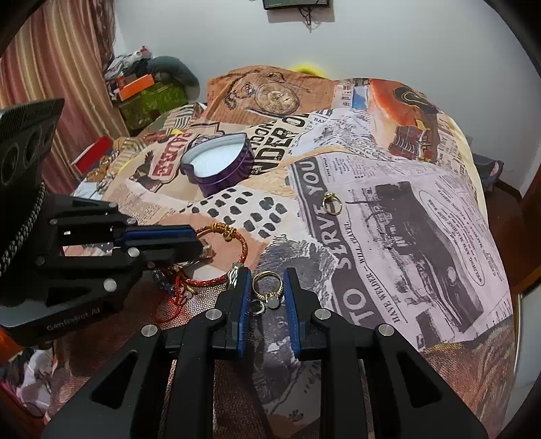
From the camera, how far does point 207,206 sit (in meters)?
0.187

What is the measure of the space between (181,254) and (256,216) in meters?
0.070

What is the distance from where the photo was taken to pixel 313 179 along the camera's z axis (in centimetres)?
19.7

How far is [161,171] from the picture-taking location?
0.324m

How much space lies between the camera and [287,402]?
0.220 ft

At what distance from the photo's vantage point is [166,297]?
123 millimetres

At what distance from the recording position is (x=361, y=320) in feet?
0.343

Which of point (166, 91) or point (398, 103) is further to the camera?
point (166, 91)

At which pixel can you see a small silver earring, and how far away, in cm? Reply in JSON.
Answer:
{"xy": [388, 241], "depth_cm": 15.7}

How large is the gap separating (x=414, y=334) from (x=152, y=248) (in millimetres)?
169

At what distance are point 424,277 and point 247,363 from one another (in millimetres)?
142

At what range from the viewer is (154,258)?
11.1cm

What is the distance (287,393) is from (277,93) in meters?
0.644

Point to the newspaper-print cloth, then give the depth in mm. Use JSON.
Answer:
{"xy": [422, 219], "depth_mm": 166}

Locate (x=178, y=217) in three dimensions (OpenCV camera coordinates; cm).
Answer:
(-8.1, -0.6, 18.6)

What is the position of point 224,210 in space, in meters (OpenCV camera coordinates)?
(-0.034, -0.011, 0.179)

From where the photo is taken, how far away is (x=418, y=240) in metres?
0.151

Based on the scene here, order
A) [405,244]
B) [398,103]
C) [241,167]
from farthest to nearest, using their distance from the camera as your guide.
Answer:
[398,103] > [241,167] > [405,244]

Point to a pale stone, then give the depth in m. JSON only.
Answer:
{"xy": [273, 303], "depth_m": 0.116}

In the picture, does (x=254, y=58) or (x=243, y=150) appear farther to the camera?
(x=254, y=58)
